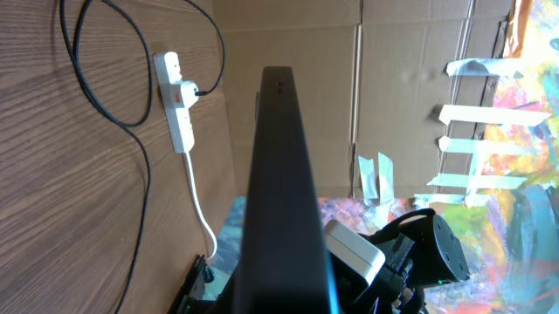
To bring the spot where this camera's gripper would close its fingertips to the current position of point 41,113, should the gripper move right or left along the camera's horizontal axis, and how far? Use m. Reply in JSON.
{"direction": "left", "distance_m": 0.265}

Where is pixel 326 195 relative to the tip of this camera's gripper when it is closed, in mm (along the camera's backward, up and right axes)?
(-986, -112, 175)

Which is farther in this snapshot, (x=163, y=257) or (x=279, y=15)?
(x=279, y=15)

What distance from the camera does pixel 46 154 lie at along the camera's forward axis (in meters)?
0.32

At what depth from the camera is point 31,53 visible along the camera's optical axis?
30.3cm

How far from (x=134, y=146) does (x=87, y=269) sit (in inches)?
7.67

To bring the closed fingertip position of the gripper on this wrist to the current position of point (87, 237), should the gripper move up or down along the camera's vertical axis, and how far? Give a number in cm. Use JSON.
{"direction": "down", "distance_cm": 7.3}

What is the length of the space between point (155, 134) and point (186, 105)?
0.08 meters

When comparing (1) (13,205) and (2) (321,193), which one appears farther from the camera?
(2) (321,193)

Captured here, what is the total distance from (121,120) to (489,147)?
1.09 meters

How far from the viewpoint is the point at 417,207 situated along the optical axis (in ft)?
3.50

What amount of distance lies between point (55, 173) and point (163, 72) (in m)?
0.28

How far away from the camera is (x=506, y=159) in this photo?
0.97 metres

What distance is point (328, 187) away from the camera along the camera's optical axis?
106.6 centimetres

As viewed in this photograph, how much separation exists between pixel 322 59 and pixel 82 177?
2.384 ft

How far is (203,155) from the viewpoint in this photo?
779mm

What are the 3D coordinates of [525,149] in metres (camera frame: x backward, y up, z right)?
(-0.949, 0.027, 0.828)

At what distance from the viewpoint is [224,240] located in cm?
99.9

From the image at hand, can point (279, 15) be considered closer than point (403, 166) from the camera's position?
Yes

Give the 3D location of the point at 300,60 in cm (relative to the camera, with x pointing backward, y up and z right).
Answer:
(-89.3, 30.6, 6.2)

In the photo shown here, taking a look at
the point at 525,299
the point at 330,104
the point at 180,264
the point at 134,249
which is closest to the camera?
the point at 134,249

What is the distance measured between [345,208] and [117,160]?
0.85m

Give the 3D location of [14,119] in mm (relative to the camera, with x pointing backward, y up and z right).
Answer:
(-284, 38, -268)

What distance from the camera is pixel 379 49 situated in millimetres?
853

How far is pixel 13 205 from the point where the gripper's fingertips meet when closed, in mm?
327

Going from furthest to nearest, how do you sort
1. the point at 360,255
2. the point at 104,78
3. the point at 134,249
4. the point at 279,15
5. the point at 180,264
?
the point at 279,15, the point at 180,264, the point at 134,249, the point at 104,78, the point at 360,255

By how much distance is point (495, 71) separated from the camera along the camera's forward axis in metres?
0.85
